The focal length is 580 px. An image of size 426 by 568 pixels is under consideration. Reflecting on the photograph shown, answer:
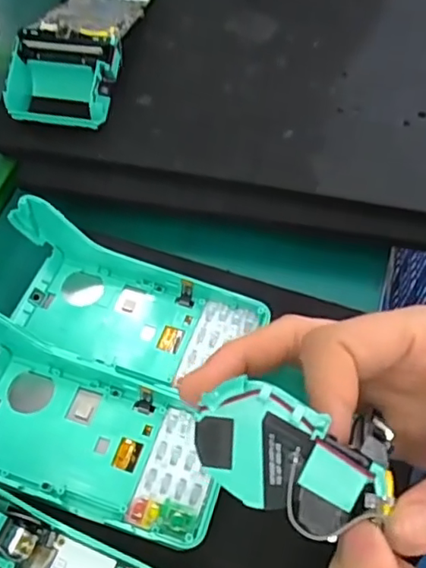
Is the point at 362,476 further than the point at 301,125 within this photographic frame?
No

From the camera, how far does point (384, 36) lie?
47.0 centimetres

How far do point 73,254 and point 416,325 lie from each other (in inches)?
9.56

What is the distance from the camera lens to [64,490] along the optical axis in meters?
0.302

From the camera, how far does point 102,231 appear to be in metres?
0.414

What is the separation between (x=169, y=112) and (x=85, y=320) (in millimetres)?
165

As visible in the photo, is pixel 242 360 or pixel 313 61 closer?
pixel 242 360

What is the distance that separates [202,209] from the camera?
0.395 metres

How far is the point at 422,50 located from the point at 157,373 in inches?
12.78

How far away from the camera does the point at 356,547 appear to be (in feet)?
0.545

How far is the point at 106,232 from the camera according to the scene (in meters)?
0.413

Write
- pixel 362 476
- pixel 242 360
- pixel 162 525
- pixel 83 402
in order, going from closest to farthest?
pixel 362 476, pixel 242 360, pixel 162 525, pixel 83 402

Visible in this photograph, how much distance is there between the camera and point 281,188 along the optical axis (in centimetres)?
38.9

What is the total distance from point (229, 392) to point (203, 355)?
162 mm

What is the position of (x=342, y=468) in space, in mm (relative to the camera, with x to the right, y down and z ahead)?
(38, 54, 173)

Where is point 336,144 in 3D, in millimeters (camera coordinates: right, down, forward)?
(85, -96, 405)

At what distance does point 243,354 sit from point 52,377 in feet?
0.527

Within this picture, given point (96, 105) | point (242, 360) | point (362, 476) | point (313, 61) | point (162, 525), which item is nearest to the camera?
point (362, 476)

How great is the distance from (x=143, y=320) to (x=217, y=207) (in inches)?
3.64

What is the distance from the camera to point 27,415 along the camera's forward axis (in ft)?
1.081

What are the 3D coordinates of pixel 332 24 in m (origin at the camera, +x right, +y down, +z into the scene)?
(0.097, -0.210, 0.481)

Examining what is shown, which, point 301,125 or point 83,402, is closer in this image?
point 83,402

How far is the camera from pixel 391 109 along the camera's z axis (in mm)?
426
